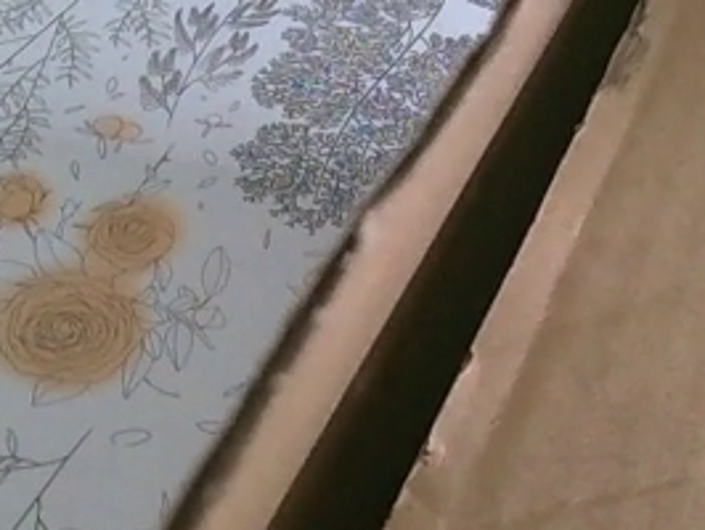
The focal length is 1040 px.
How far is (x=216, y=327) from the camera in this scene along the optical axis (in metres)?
0.324

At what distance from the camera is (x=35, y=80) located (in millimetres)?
390

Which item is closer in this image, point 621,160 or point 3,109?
point 621,160

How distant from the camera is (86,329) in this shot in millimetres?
319

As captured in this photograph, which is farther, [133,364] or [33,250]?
[33,250]

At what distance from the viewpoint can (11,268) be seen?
1.085ft

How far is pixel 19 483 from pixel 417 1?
0.882 feet

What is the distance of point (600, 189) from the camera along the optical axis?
14.0 cm

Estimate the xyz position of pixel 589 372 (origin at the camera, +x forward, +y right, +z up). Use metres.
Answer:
(0.119, 0.028, -0.013)

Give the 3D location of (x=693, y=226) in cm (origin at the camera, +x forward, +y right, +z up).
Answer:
(13.8, 4.7, 0.5)

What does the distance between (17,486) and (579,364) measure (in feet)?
0.671

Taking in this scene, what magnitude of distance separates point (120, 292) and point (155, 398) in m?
0.042

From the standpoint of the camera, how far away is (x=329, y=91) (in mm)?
406

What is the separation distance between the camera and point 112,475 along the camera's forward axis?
28.6 centimetres

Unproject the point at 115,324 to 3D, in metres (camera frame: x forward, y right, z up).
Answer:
(0.321, -0.071, -0.019)

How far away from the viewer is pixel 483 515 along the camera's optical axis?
105 millimetres

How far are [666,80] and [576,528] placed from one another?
8.3cm

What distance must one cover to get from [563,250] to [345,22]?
1.054 ft

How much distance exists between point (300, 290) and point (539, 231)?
0.688 feet

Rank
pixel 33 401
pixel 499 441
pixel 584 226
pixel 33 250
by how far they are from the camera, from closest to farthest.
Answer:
pixel 499 441
pixel 584 226
pixel 33 401
pixel 33 250

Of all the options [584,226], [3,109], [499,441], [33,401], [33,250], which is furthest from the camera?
[3,109]

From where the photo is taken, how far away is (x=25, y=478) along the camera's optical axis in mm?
283

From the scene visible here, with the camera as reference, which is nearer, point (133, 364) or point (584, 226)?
point (584, 226)
